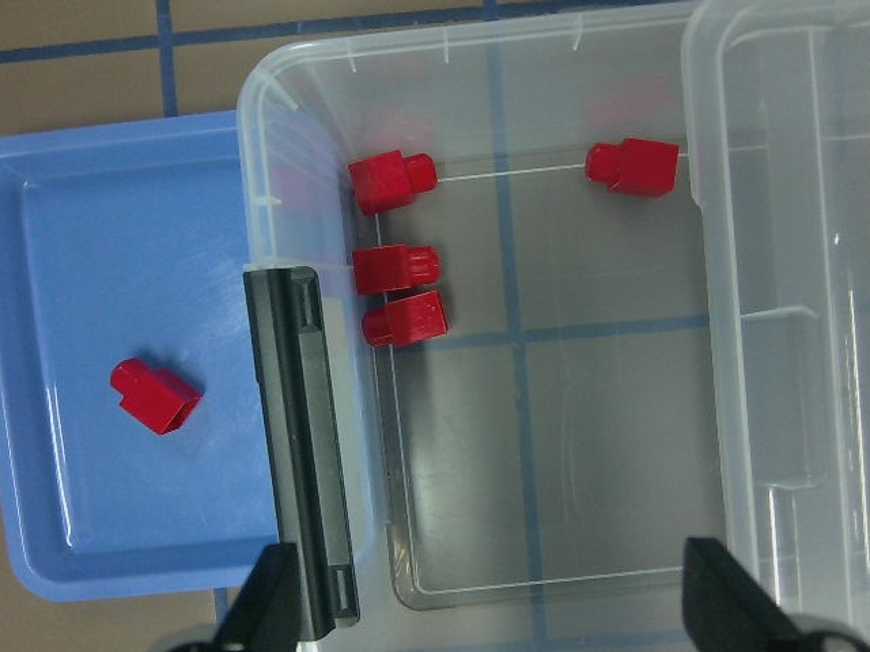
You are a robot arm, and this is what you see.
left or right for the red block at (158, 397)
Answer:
Left
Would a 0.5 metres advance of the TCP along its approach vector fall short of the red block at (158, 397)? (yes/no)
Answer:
No
